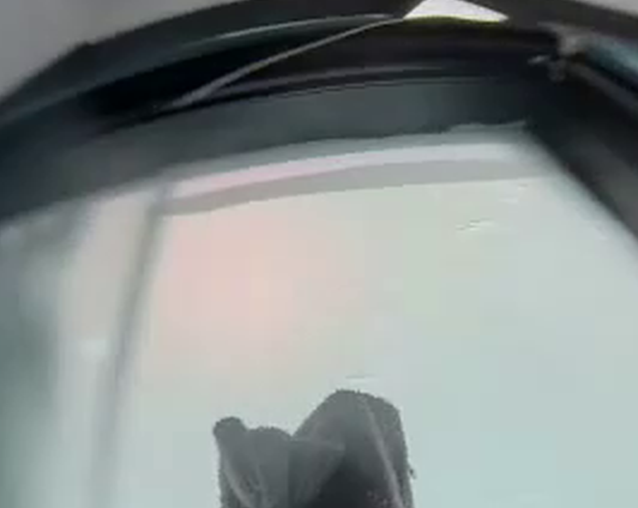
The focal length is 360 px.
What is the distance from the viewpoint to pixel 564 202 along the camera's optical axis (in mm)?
300

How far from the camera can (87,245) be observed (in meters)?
0.328

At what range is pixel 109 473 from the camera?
16.3 centimetres

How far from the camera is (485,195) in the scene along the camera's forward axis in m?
0.313

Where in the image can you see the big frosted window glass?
(552, 367)

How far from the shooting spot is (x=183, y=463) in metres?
0.165

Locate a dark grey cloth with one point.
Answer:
[324,463]

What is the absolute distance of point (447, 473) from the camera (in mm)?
150

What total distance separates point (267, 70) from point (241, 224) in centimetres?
14.4

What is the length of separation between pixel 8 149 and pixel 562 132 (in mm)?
575

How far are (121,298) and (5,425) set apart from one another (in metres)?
0.135

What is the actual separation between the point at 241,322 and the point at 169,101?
229 mm

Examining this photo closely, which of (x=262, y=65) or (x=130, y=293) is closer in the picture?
(x=130, y=293)

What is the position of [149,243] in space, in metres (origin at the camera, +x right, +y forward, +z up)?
(-0.152, 0.313, 0.015)

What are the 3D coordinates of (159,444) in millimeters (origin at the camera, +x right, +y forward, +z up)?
(-92, 175, -106)

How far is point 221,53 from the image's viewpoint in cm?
33.3

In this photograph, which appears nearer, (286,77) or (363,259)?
(363,259)

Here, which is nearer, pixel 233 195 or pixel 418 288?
pixel 418 288

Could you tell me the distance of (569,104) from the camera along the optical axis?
32.3 centimetres
